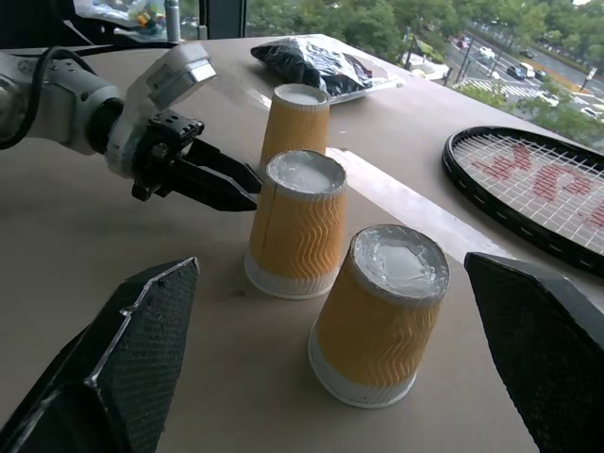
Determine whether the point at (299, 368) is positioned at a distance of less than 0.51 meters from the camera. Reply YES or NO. YES
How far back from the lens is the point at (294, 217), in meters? Roughly 0.218 meters from the viewpoint.
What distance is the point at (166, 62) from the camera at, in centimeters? Depth: 23.1 centimeters.
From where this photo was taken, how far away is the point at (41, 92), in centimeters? 25.7 centimeters, roughly.
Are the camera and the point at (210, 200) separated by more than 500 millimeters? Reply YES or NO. NO
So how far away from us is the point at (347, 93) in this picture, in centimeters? It's roughly 50.5 centimeters from the lens.
